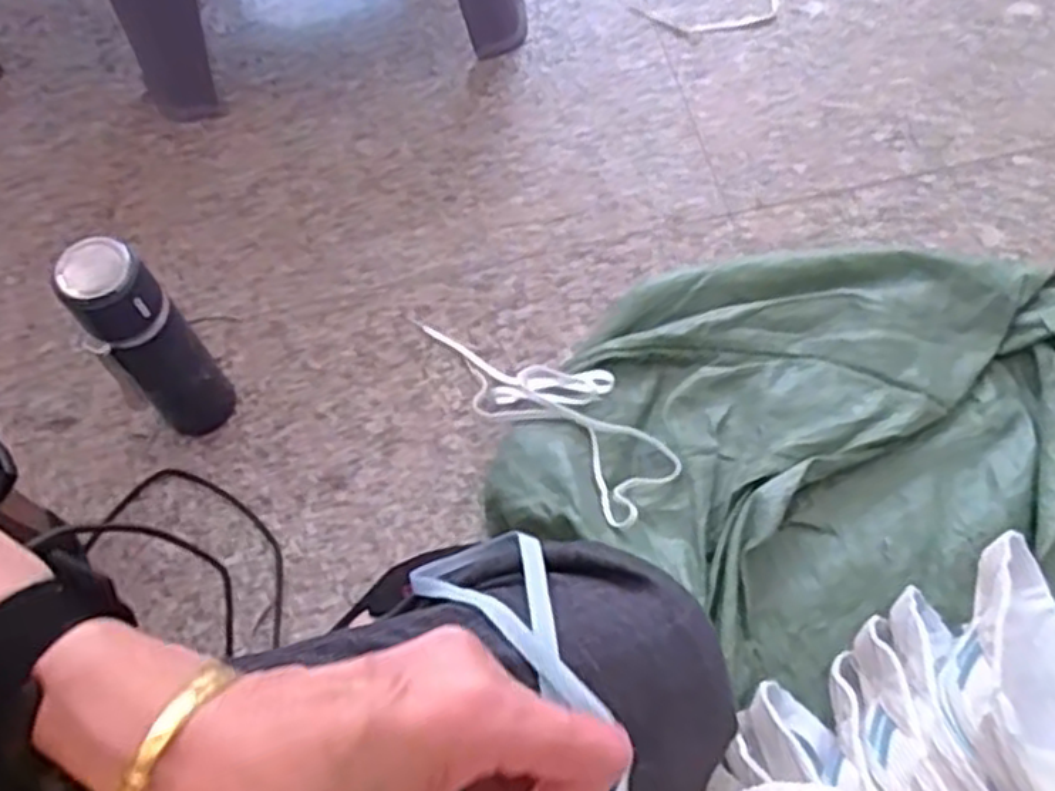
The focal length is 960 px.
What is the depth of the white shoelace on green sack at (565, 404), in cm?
86.6
